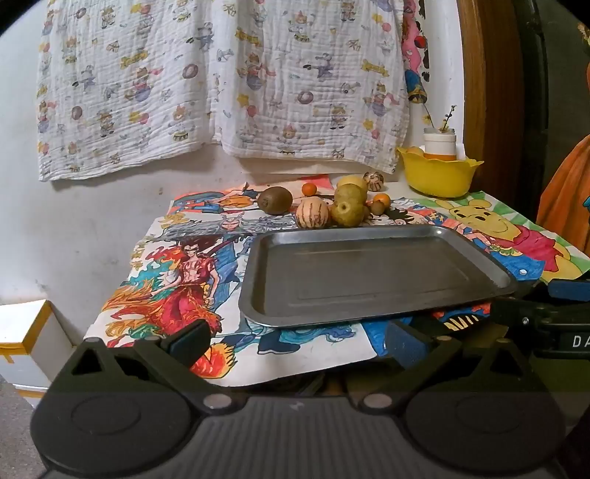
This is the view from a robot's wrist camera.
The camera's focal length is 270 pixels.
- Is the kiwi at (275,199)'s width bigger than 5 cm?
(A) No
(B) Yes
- B
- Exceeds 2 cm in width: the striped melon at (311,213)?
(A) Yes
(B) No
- A
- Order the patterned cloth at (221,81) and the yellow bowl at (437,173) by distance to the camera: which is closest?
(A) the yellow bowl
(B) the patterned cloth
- B
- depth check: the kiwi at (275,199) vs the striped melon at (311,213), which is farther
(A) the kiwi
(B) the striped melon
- A
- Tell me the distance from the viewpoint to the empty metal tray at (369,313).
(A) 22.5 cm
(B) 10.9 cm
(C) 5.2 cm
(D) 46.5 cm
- A
